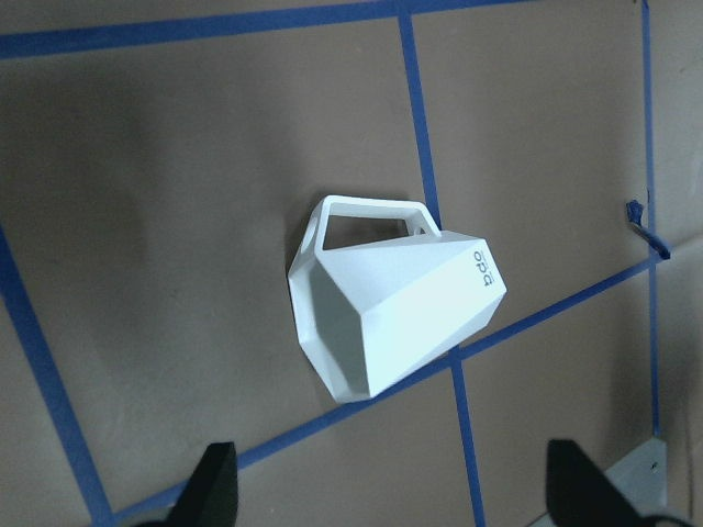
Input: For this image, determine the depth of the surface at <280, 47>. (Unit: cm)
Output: Roughly 27.4 cm
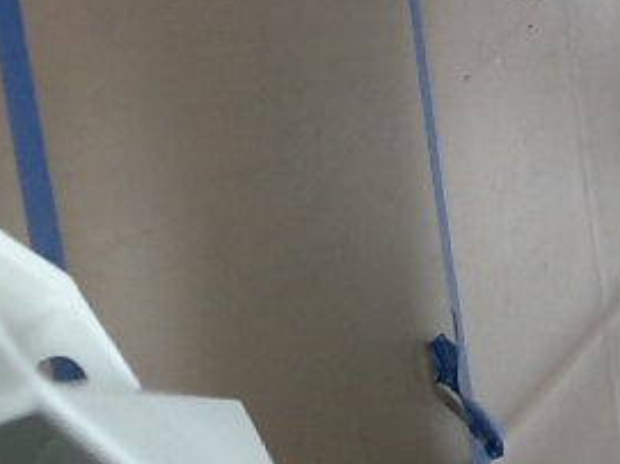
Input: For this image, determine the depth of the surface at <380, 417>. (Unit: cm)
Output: Roughly 38.4 cm
